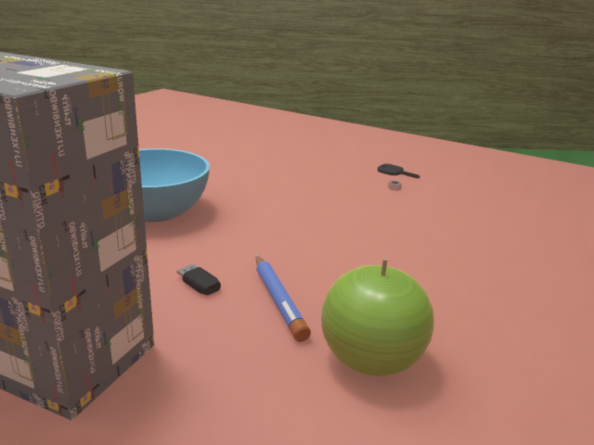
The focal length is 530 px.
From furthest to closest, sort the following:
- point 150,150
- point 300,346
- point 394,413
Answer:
point 150,150
point 300,346
point 394,413

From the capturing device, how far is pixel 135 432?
0.261m

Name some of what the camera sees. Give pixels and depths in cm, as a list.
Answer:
- marker (282,300): 35.1 cm
- plug (200,279): 37.2 cm
- key (394,171): 61.3 cm

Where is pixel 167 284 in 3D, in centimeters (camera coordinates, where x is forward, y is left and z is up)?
(38.1, 9.3, -4.4)

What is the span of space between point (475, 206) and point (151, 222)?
319mm

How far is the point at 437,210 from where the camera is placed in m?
0.525

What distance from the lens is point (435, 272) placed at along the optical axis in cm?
41.7

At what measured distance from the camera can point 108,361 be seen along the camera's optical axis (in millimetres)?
281

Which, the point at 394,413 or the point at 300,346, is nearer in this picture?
the point at 394,413

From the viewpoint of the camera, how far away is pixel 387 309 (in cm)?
27.6

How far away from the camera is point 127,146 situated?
0.846 feet

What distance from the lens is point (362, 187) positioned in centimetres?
57.1

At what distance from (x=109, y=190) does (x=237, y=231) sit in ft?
0.701

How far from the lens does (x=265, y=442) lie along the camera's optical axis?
0.850 feet

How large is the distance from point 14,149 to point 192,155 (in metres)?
0.301

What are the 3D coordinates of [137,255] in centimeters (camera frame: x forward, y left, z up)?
(28.4, 8.5, -1.8)

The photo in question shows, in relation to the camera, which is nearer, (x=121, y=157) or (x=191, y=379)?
(x=121, y=157)
